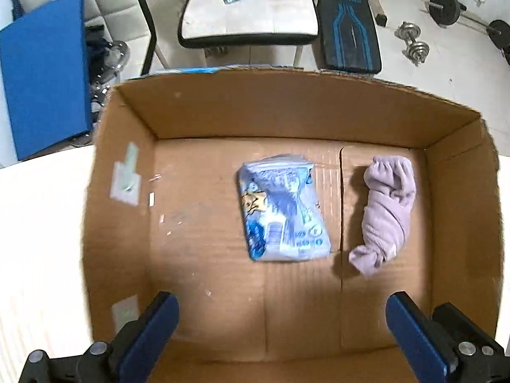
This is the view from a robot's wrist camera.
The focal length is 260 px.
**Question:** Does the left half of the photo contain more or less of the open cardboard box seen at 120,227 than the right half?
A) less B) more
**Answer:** B

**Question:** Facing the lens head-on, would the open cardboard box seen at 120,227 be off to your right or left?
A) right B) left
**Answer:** A

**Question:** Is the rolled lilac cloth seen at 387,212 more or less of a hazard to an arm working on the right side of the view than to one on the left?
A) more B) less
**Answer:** A

